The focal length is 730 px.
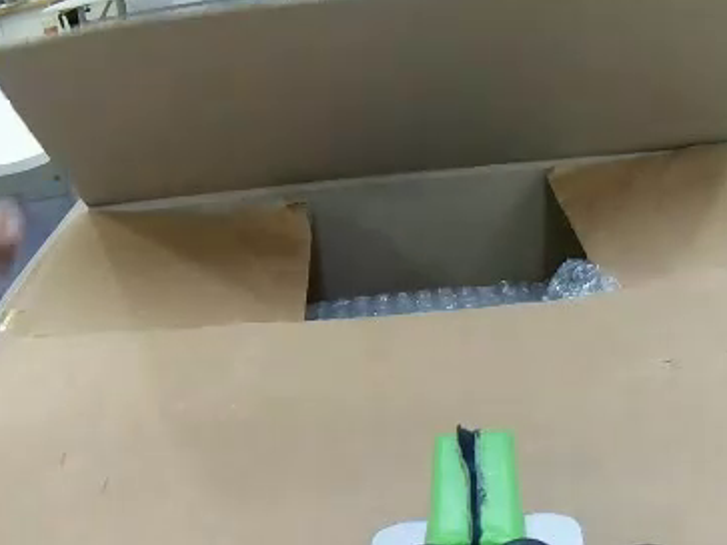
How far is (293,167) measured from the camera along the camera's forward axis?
0.33m

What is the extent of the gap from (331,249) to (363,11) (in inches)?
5.30

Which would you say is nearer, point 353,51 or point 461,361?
point 461,361

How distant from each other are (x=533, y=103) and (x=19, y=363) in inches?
9.04

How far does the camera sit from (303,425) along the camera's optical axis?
184 mm

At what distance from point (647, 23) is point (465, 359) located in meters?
0.16

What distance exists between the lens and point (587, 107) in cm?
30.5

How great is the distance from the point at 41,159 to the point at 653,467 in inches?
34.65

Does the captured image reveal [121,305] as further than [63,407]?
Yes

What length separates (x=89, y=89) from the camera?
0.892ft

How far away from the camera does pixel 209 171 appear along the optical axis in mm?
324

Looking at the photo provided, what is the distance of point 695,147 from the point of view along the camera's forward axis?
336 millimetres

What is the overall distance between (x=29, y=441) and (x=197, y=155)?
160 mm

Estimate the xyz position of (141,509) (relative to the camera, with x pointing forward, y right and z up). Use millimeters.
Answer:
(162, -54, -56)

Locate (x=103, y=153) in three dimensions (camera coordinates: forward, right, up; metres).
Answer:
(0.307, -0.117, 0.053)

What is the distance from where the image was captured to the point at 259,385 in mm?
210

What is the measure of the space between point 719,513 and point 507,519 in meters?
0.06

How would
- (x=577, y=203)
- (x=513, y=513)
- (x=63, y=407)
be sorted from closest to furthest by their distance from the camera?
1. (x=513, y=513)
2. (x=63, y=407)
3. (x=577, y=203)

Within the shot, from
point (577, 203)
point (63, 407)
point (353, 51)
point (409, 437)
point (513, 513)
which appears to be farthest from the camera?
point (577, 203)

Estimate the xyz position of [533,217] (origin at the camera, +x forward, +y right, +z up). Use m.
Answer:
(0.347, 0.083, 0.027)

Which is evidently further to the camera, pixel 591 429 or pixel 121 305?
pixel 121 305

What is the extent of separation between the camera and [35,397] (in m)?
0.21

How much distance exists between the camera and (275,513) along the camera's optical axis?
0.16 metres
